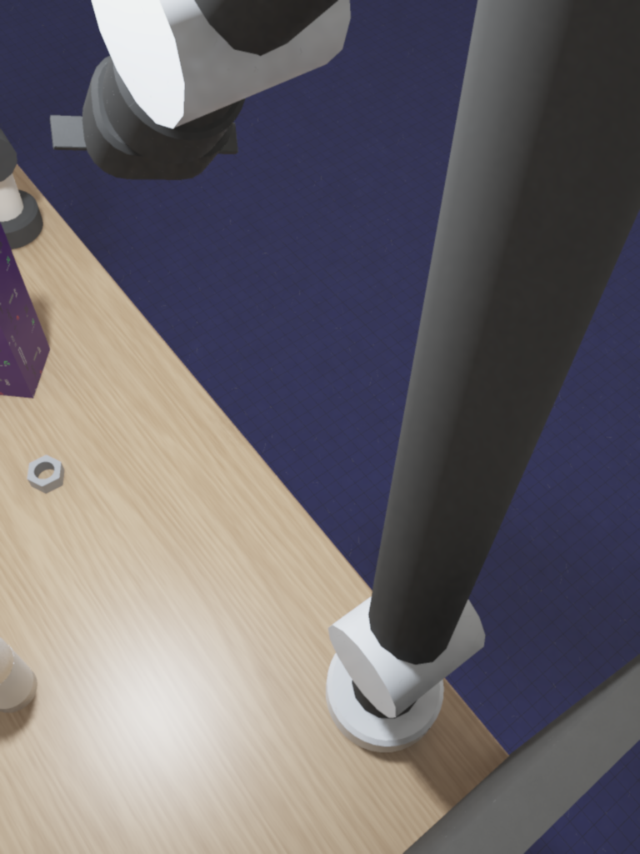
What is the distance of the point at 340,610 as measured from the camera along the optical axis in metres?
0.78

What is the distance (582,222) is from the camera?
0.23 m

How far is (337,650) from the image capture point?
0.61 meters

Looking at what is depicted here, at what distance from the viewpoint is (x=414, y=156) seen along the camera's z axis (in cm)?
253.4

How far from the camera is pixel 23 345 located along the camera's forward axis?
33.29 inches

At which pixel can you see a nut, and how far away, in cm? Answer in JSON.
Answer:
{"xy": [42, 467], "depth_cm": 83.5}

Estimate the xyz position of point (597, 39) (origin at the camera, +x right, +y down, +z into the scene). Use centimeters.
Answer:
(6.4, -8.9, 18.4)

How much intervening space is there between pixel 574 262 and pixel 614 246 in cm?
1.5

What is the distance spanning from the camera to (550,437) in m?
2.00

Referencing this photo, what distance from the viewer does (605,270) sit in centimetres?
25.5

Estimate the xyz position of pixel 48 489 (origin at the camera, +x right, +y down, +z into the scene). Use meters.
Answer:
(-0.278, 0.065, 0.825)

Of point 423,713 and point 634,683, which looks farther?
point 423,713

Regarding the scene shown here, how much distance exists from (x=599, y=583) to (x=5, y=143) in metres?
1.49

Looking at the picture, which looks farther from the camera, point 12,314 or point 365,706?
point 12,314

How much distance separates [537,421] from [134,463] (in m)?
0.60

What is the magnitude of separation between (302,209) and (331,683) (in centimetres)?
189.3

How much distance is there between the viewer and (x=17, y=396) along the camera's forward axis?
888mm

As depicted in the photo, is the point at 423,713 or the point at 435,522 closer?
the point at 435,522
